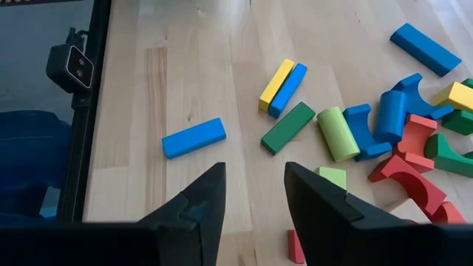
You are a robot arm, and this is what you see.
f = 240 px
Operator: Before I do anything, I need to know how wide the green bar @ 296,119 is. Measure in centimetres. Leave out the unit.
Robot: 2.4
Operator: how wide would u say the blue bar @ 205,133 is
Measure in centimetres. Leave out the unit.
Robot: 2.7
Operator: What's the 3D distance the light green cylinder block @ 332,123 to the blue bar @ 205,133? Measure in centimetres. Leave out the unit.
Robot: 15.0
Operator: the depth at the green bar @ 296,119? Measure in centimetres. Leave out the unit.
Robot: 29.3
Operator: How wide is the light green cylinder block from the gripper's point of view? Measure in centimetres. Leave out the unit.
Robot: 2.8
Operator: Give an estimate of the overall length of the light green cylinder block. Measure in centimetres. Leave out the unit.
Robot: 6.2
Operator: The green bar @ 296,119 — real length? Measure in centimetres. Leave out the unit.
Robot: 7.5
